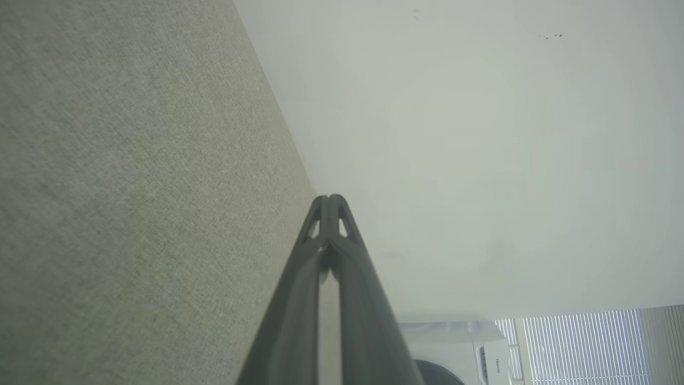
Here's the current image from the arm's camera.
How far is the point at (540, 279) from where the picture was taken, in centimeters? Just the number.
91.2
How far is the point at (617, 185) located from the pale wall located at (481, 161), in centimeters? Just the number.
38.6
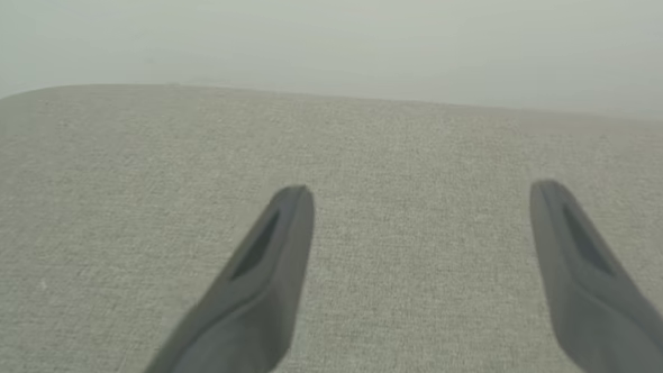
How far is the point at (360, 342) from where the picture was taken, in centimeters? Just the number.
25.5
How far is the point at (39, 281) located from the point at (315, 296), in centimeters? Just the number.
13.5
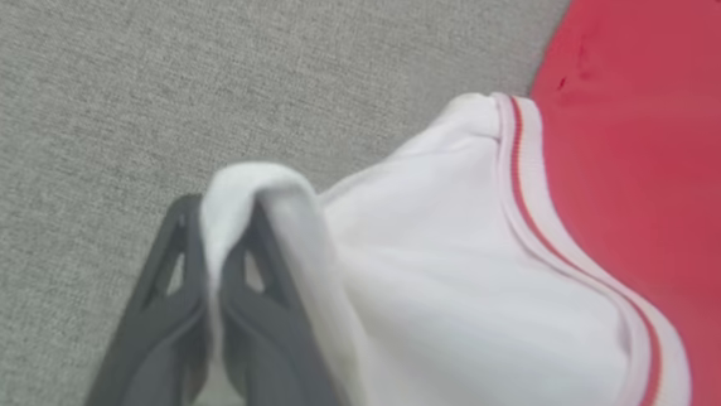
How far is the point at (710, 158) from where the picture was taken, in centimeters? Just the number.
26.4
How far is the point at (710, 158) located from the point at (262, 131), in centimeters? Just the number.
18.1
